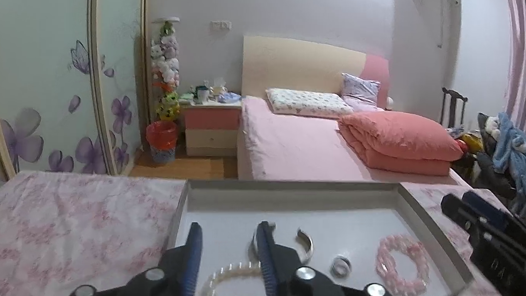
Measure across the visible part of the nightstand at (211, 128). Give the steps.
True size ≈ 45.2 cm
Opposite edges: (211, 101), (211, 156)
Size in pixels = 156 - 101 = 55 px
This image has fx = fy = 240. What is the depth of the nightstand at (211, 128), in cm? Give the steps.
Depth = focal length × true size / size in pixels = 240 × 45.2 / 55 = 197.2 cm
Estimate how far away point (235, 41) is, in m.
1.82
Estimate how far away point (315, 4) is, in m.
1.61
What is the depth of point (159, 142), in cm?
178.9
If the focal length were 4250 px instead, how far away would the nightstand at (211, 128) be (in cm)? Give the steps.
Depth = focal length × true size / size in pixels = 4250 × 45.2 / 55 = 3492.7 cm
